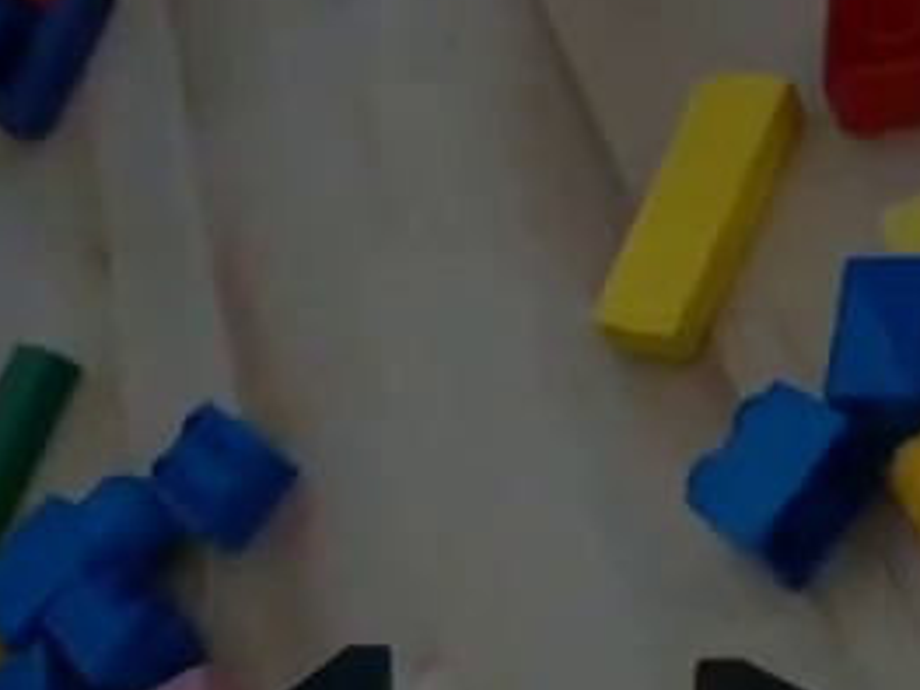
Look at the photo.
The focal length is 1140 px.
Because of the chunky yellow block @ x=729, y=145, which side of the frame is the safe lane, left or right?
Left.
If you stood in front of the camera facing into its lens, which hand would be on the side of the chunky yellow block @ x=729, y=145: right or left?
Left.
